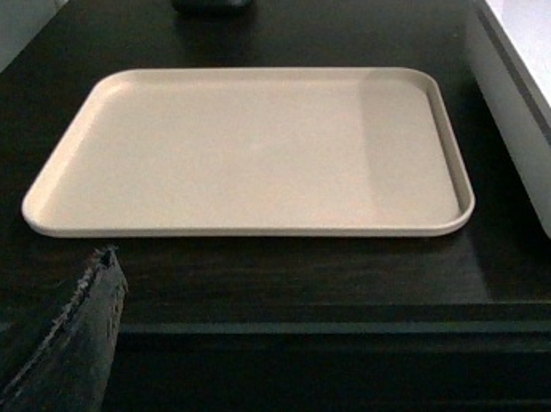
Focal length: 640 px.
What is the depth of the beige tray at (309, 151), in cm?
47.6
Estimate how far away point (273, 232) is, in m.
0.41
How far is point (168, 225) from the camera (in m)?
0.41
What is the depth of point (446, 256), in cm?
39.8
